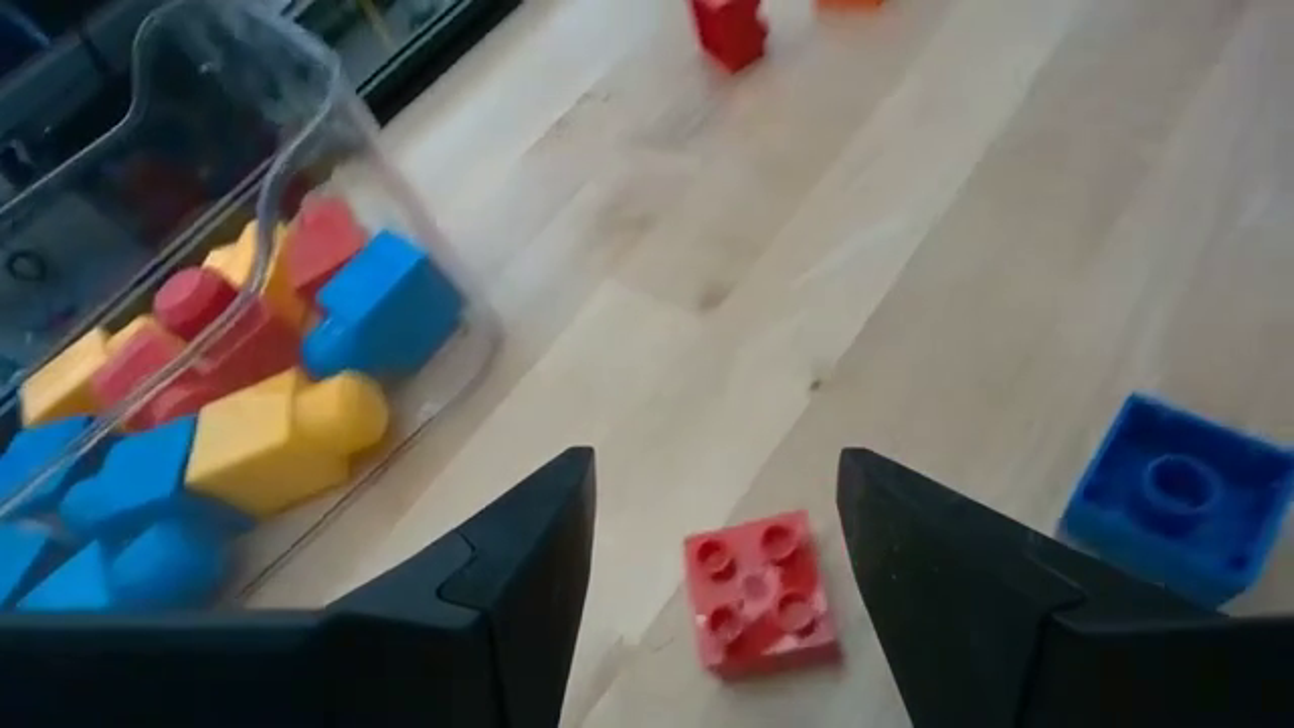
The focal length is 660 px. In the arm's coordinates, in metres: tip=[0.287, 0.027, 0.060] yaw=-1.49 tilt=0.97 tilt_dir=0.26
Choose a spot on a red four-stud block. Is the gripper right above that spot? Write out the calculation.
Red four-stud block: pixel (759, 593)
Going straight down, the gripper lands at: (757, 585)
Error right in the picture ≈ 0.000 m
Error up in the picture ≈ -0.002 m
Picture right, in the arm's axes = (cos(yaw), sin(yaw)) = (cos(-1.49), sin(-1.49)) = (0.081, -0.997)
Picture up, in the arm's axes = (-sin(yaw), cos(yaw)) = (0.997, 0.081)
Move = error right · picture right + error up · picture up = 0.000 · (0.081, -0.997) + (-0.002) · (0.997, 0.081) = (-0.002, 0.000) m
New position = tip + move = (0.287, 0.027) + (-0.002, 0.000) = (0.285, 0.027) m
Length of the move = √((-0.002)² + 0.000²) = 0.002 m
Lined up (within 0.02 m)? 0.002 < 0.02, so yes
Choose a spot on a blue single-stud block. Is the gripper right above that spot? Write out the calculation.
Blue single-stud block: pixel (1177, 492)
Going straight down, the gripper lands at: (757, 585)
Error right in the picture ≈ 0.093 m
Error up in the picture ≈ 0.012 m
Picture right, in the arm's axes = (cos(yaw), sin(yaw)) = (cos(-1.49), sin(-1.49)) = (0.081, -0.997)
Picture up, in the arm's axes = (-sin(yaw), cos(yaw)) = (0.997, 0.081)
Move = error right · picture right + error up · picture up = 0.093 · (0.081, -0.997) + 0.012 · (0.997, 0.081) = (0.019, -0.092) m
New position = tip + move = (0.287, 0.027) + (0.019, -0.092) = (0.306, -0.065) m
Length of the move = √(0.019² + (-0.092)²) = 0.094 m
Lined up (within 0.02 m)? 0.094 ≥ 0.02, so no
